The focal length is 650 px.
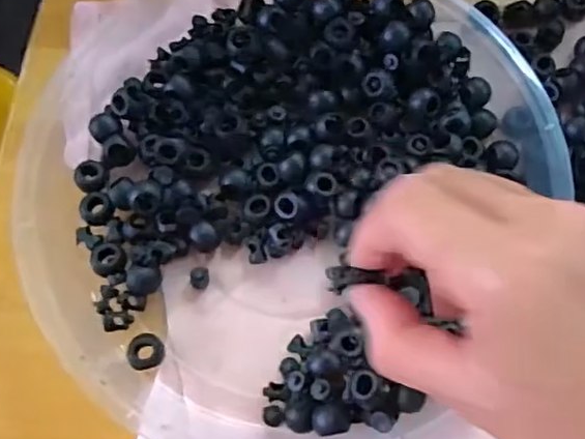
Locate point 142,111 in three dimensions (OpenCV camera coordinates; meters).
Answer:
(-0.072, -0.052, 0.315)

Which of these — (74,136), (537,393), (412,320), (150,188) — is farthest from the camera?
(74,136)

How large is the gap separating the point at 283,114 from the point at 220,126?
31mm

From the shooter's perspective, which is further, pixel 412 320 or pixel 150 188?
pixel 150 188

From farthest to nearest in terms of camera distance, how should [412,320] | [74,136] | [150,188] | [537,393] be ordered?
1. [74,136]
2. [150,188]
3. [412,320]
4. [537,393]

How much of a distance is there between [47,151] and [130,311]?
80mm

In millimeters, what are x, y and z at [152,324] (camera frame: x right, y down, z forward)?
(-63, 47, 301)

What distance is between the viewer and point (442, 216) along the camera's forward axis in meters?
0.190

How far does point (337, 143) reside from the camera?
314 mm

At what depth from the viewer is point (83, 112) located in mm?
331

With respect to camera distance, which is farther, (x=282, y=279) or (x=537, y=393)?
(x=282, y=279)

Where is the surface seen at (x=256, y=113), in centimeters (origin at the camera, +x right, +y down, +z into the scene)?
(-1.8, -5.2, 31.9)

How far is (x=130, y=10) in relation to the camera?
1.140ft

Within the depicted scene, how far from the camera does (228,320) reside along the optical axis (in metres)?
0.302

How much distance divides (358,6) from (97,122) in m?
0.139

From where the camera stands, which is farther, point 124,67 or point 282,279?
point 124,67

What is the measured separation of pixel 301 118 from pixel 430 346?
0.502ft

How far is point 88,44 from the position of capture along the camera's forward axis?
340 millimetres

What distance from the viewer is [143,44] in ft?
1.133

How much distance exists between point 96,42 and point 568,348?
0.275 m

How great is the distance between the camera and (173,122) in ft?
1.028

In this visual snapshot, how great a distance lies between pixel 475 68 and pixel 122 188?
0.185 m

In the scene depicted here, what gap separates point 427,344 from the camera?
0.204 metres
